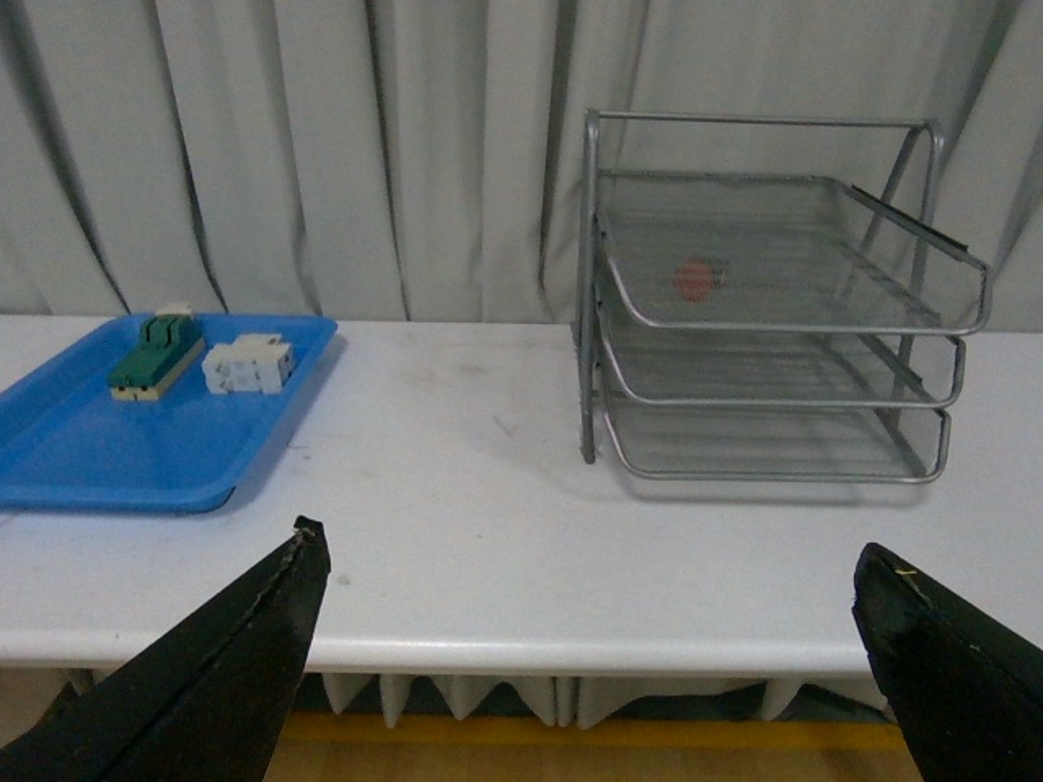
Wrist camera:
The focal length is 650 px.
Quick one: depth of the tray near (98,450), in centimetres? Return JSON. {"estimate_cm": 55.8}
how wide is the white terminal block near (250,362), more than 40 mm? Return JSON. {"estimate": true}
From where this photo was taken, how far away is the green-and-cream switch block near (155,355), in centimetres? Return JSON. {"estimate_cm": 63.7}
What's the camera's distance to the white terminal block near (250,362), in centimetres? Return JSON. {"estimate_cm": 61.8}
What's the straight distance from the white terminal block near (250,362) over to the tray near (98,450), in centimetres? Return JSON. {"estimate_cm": 14.7}
